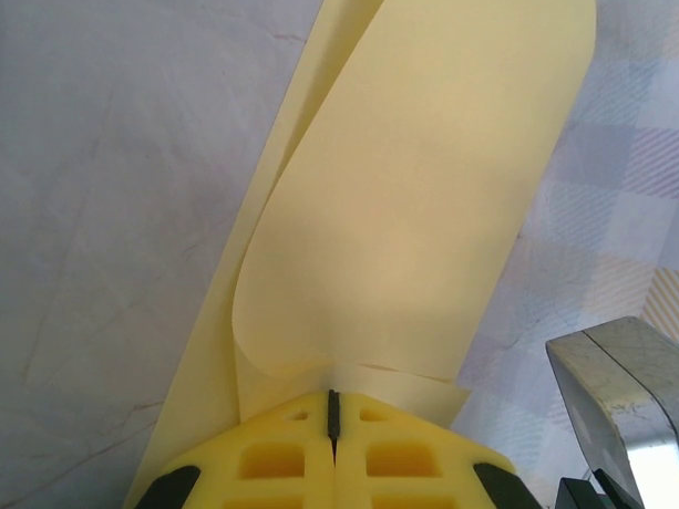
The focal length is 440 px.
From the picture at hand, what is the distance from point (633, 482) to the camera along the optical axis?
85mm

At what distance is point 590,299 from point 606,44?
0.166 metres

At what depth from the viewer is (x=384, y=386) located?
10.8cm

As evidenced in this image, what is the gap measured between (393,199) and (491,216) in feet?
0.152

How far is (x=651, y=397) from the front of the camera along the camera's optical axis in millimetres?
82

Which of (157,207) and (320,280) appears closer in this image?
(157,207)

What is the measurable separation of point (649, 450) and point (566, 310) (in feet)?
0.572

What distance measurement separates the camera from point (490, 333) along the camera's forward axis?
15.9 cm

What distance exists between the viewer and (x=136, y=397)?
2.38 inches

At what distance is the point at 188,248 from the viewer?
6.0 centimetres

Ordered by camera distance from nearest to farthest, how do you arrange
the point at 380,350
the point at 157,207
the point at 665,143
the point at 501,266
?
1. the point at 157,207
2. the point at 380,350
3. the point at 501,266
4. the point at 665,143

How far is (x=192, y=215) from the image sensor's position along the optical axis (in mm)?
59

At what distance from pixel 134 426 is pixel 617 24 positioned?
0.213 meters

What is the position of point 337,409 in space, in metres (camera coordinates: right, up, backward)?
(0.000, -0.028, -0.079)

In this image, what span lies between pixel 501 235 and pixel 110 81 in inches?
4.46

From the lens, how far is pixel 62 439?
0.177ft

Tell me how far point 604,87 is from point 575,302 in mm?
120

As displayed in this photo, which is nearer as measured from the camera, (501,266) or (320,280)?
(320,280)

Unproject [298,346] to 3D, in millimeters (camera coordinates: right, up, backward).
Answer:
(-8, -17, -82)

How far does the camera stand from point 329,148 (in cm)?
7.4

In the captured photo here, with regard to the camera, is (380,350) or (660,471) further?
(380,350)

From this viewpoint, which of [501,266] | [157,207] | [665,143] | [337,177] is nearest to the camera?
[157,207]

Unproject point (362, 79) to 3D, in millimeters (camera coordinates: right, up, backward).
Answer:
(4, 30, -75)
